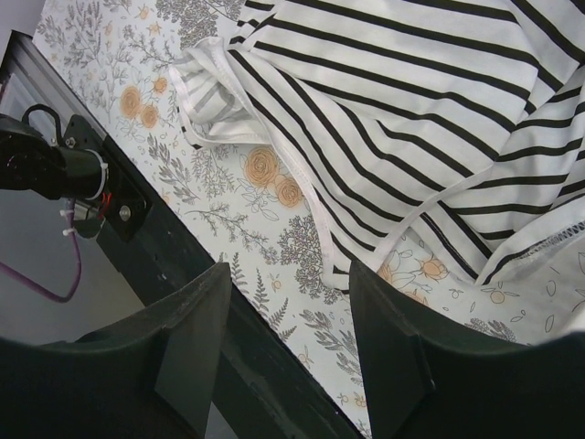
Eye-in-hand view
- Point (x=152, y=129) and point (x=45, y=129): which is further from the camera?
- point (x=45, y=129)
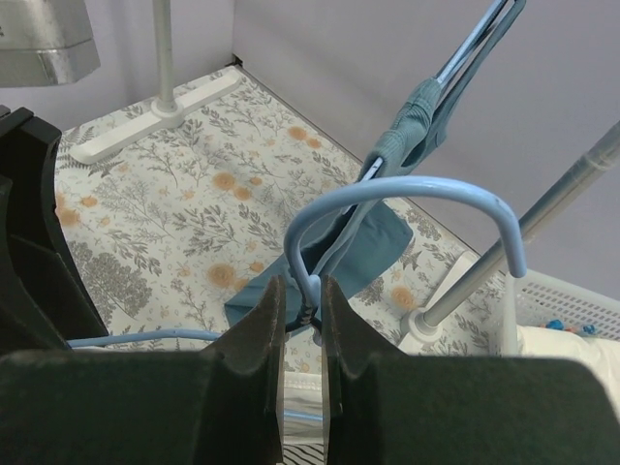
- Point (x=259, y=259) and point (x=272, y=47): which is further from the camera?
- point (x=272, y=47)
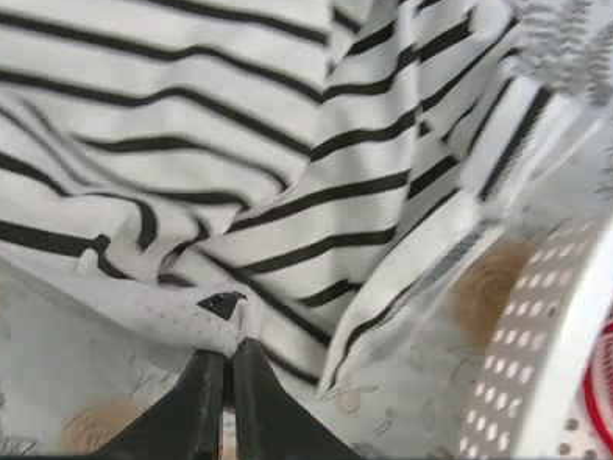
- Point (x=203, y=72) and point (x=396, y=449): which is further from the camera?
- point (x=396, y=449)
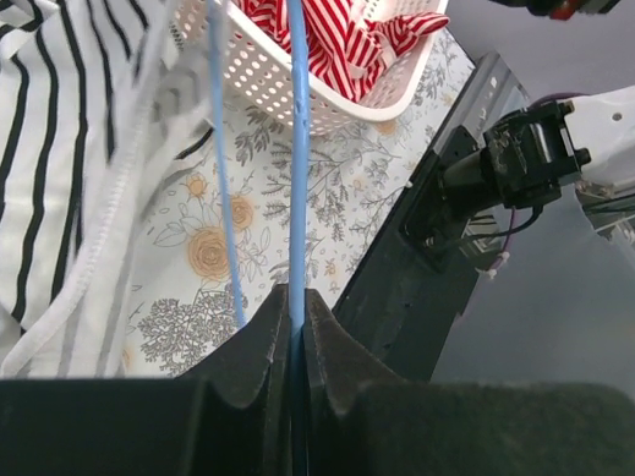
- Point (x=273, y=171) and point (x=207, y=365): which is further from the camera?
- point (x=273, y=171)
